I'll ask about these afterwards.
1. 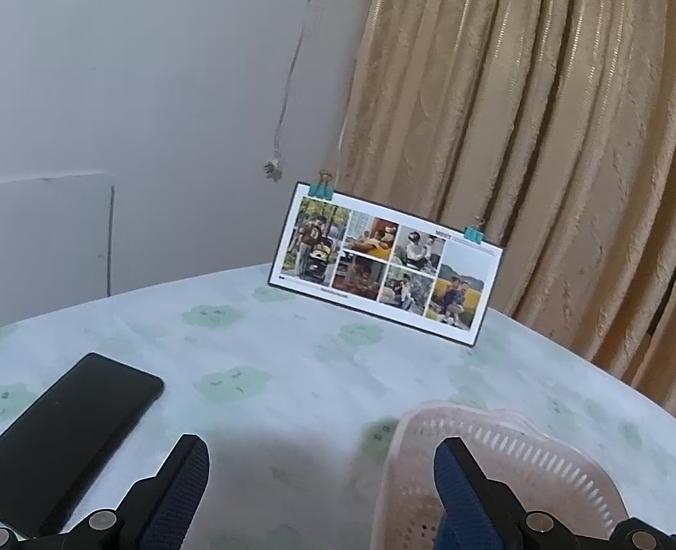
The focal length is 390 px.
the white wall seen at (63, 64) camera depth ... 54 cm
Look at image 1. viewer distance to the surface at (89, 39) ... 56 cm
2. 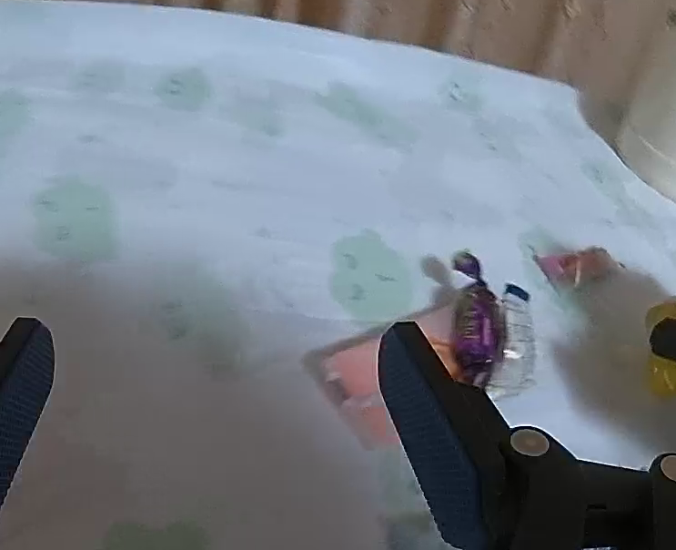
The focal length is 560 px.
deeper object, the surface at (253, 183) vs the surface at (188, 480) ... the surface at (253, 183)
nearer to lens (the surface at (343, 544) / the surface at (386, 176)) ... the surface at (343, 544)
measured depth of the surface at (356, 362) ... 22 cm
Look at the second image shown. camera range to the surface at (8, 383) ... 8 cm
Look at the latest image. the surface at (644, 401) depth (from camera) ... 26 cm
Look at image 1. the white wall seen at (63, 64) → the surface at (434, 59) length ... 97 cm
